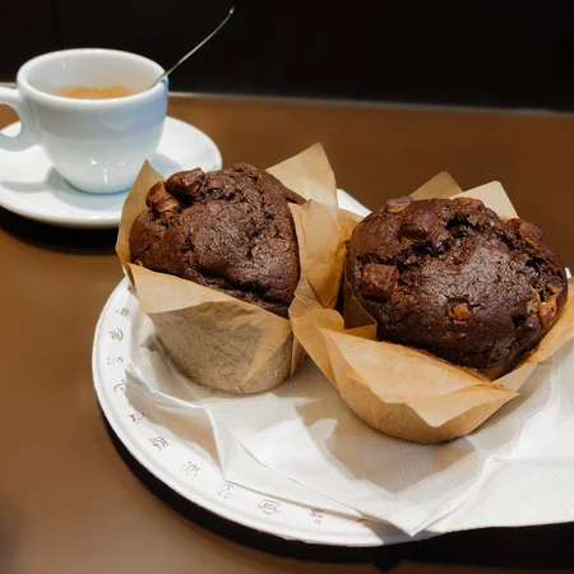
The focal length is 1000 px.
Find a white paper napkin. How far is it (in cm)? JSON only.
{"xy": [413, 480], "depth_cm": 33.4}
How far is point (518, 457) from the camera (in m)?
0.336
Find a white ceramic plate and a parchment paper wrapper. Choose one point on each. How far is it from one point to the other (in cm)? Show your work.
White ceramic plate: at (191, 463), depth ≈ 33.2 cm
Parchment paper wrapper: at (421, 376), depth ≈ 32.9 cm
Offset in the image plane ≈ 8.2 cm
Depth offset = 33.2 − 32.9 = 0.3 cm
Distance = √(offset in the image plane² + depth offset²) = √(8.2² + 0.3²) = 8.2 cm
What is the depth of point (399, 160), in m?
0.566
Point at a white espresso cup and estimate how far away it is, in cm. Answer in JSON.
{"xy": [84, 123], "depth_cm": 44.3}
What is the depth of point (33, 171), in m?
0.490
